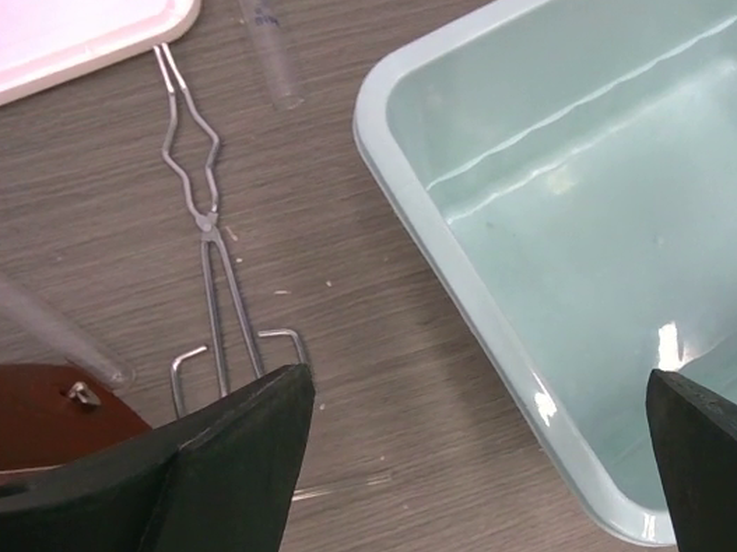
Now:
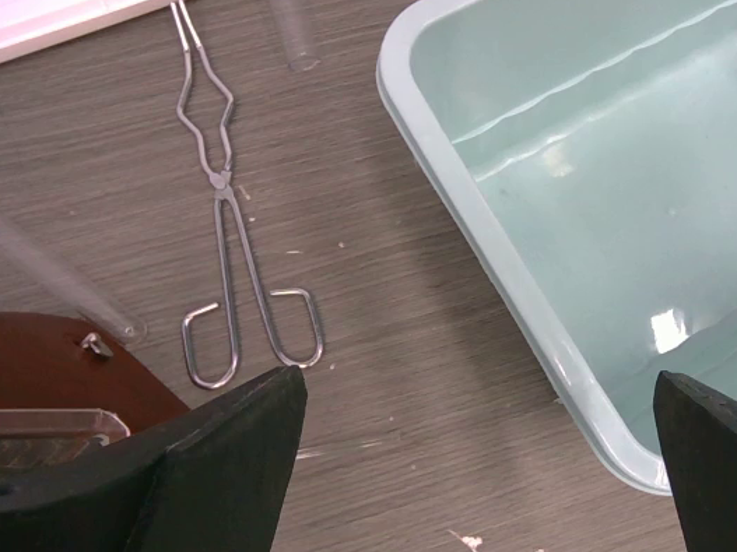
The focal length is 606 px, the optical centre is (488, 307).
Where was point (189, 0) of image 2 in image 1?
[173, 43]
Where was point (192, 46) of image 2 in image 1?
[176, 89]
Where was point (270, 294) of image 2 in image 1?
[258, 335]
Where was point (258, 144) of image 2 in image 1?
[243, 184]
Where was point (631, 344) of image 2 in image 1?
[622, 376]
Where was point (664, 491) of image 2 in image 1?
[651, 543]
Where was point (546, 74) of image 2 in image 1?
[528, 111]
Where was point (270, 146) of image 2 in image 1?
[256, 185]
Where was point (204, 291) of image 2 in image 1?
[193, 334]
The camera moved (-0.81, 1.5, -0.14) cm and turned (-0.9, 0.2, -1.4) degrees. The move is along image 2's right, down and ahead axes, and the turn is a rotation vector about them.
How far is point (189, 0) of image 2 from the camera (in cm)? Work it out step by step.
Same point in image 1: (173, 43)
Lens distortion: small
Without the rotation = (173, 43) rotated by (0.9, -0.2, 1.4) degrees = (175, 23)
Disparity in y = 23 - 0 = 23 px
Pixels from centre = 23 - 307 = -284 px
Depth = (focal length · move down - pixels from centre · move ahead) / disparity = (606 · 1.5 - (-284) · (-0.14)) / 23 = (909 - 39.76) / 23 = 869.24 / 23 = 37.8 cm
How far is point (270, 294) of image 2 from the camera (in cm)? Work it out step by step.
Same point in image 1: (258, 335)
Lens distortion: small
Without the rotation = (258, 335) rotated by (0.9, -0.2, 1.4) degrees = (255, 320)
Disparity in y = 320 - 294 = 26 px
Pixels from centre = 320 - 307 = 13 px
Depth = (focal length · move down - pixels from centre · move ahead) / disparity = (606 · 1.5 - 13 · (-0.14)) / 26 = (909 - (-1.82)) / 26 = 910.82 / 26 = 35.0 cm
